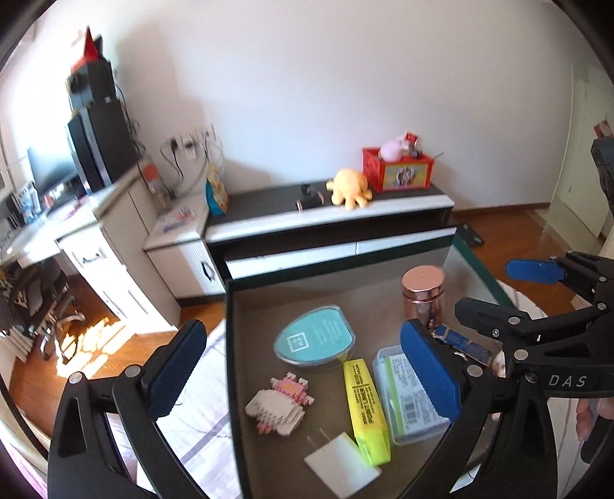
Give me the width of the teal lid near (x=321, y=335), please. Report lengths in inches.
It measures about 2.7 inches.
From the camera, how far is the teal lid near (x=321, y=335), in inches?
It's about 7.9 inches away.
